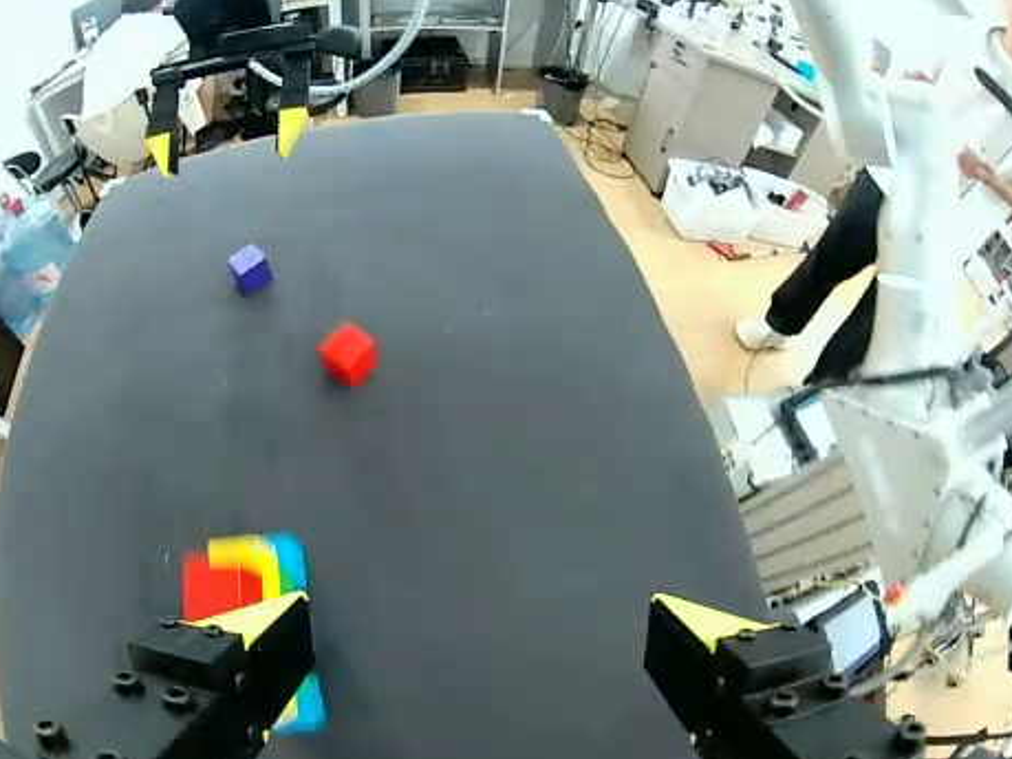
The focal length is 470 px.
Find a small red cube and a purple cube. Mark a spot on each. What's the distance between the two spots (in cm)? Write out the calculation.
Small red cube: at (351, 354), depth ≈ 33.2 cm
Purple cube: at (248, 265), depth ≈ 36.5 cm
Offset across the image ≈ 14.7 cm
Depth offset = 36.5 − 33.2 = 3.3 cm
Total distance = √(offset across the image² + depth offset²) = √(14.7² + 3.3²) = 15.1 cm
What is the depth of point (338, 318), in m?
0.382
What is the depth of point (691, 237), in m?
1.605
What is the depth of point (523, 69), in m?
2.078
